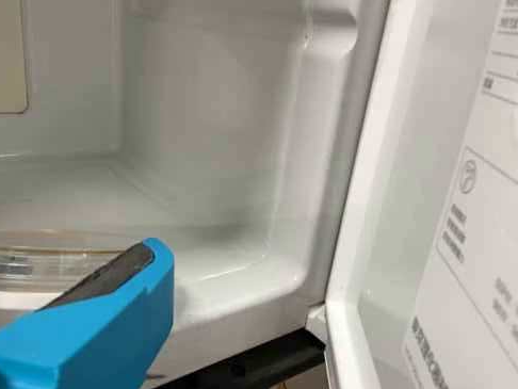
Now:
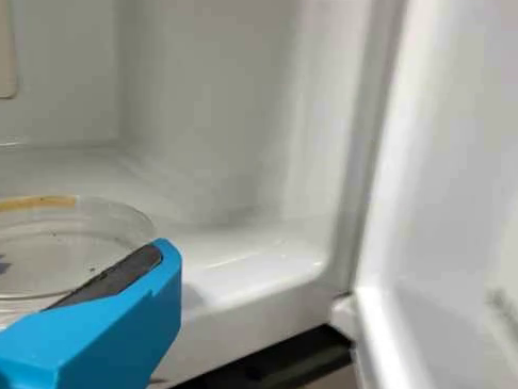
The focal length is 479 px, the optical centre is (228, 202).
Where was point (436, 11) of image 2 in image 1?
[395, 82]
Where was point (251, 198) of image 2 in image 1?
[240, 216]
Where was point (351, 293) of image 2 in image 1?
[325, 303]
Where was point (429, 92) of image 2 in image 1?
[388, 146]
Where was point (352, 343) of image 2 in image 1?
[324, 346]
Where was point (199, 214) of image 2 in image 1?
[194, 228]
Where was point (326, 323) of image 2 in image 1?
[303, 327]
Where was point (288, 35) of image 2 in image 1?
[276, 80]
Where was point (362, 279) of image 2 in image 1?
[332, 294]
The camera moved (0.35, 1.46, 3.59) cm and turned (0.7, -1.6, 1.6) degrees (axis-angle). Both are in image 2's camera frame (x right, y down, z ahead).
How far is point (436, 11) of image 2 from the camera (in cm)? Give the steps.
Match in image 1: (395, 82)
Lens distortion: small
With the camera's turn undone = (395, 82) rotated by (-0.7, 1.6, -1.6) degrees = (406, 82)
Disparity in y = 82 - 11 = 71 px
Pixels from centre = 82 - 202 = -120 px
Depth = (focal length × move down - pixels from centre × move ahead) / disparity = (479 × 1.46 - (-120) × 3.59) / 71 = (699.34 - (-430.8)) / 71 = 1130.14 / 71 = 15.9 cm
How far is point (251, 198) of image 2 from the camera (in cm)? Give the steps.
Match in image 1: (240, 216)
Lens distortion: small
With the camera's turn undone = (240, 216) rotated by (-0.7, 1.6, -1.6) degrees = (254, 221)
Disparity in y = 221 - 198 = 23 px
Pixels from centre = 221 - 202 = 19 px
Depth = (focal length × move down - pixels from centre × move ahead) / disparity = (479 × 1.46 - 19 × 3.59) / 23 = (699.34 - 68.21) / 23 = 631.13 / 23 = 27.4 cm
